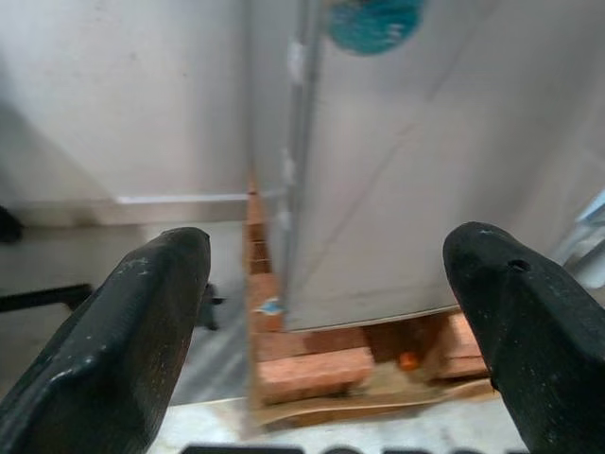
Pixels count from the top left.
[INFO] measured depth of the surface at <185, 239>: 4 inches.
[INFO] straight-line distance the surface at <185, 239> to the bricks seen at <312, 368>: 27 inches.
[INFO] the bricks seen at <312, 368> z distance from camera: 28 inches.
